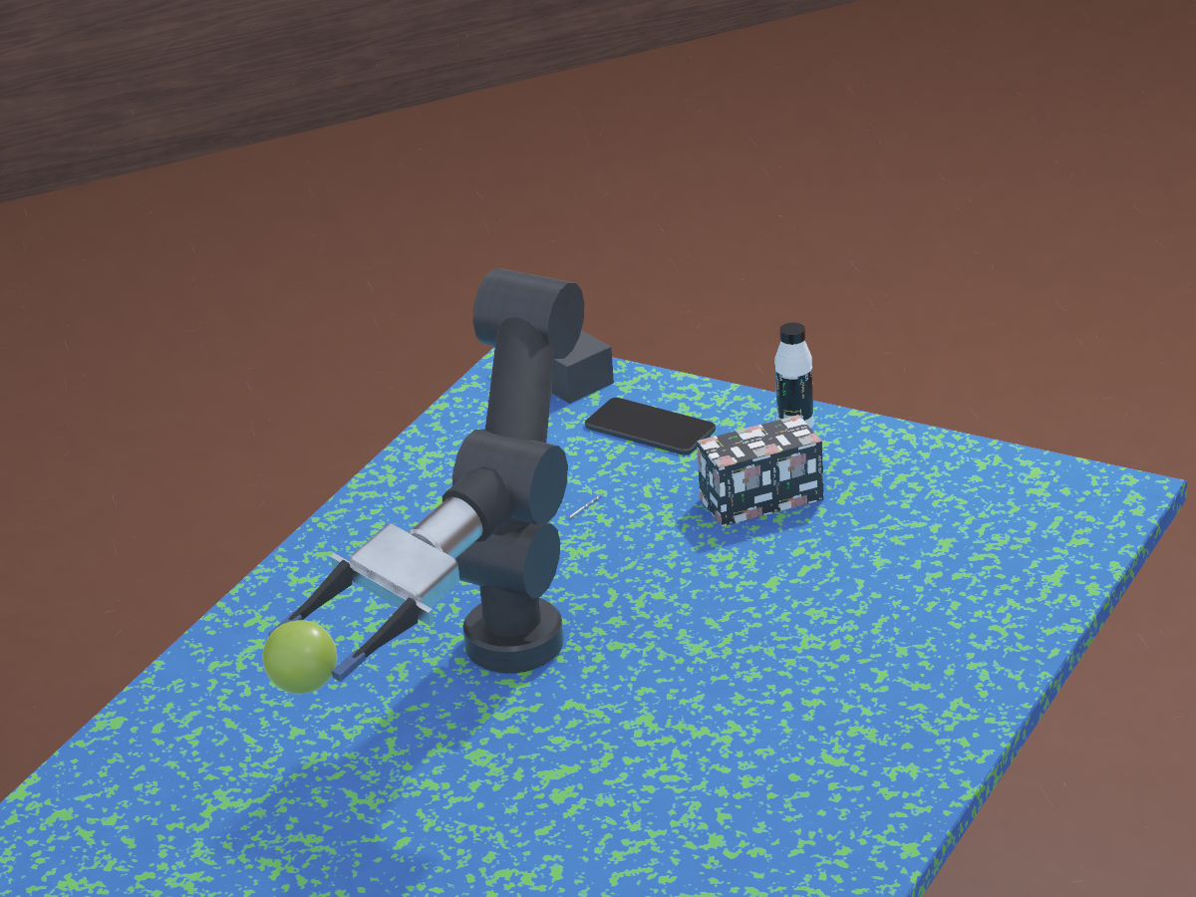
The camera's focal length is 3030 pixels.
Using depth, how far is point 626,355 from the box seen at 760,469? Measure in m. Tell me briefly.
Looks like 1.72 metres.
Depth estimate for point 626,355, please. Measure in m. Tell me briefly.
5.15 metres, roughly.
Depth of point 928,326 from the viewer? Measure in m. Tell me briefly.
It's 5.17 metres away.
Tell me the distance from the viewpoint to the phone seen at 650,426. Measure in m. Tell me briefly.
Depth: 3.64 metres.
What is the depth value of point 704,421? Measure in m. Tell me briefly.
That's 3.64 metres.
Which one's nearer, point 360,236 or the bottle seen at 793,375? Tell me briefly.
The bottle seen at 793,375 is closest.
